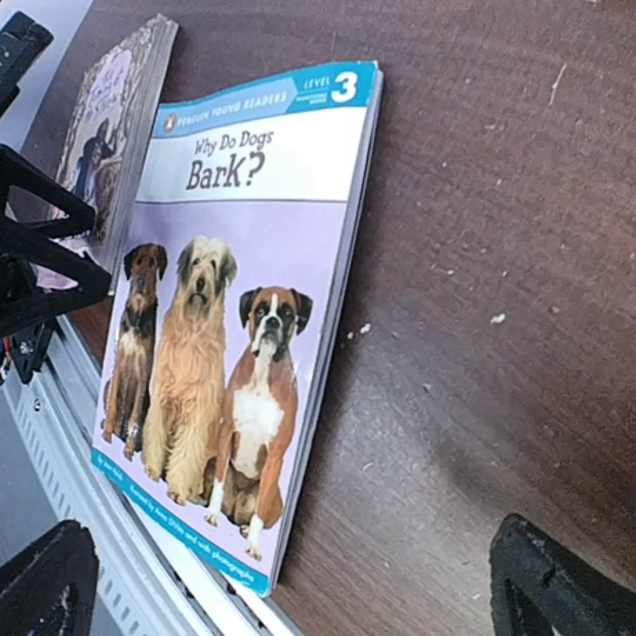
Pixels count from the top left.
What translation of the gripper, in its own frame, lands the fingertips on the book seen at (239, 243)? Reply in plain English.
Estimate: 0.022 m to the left, 0.029 m up and 0.132 m forward.
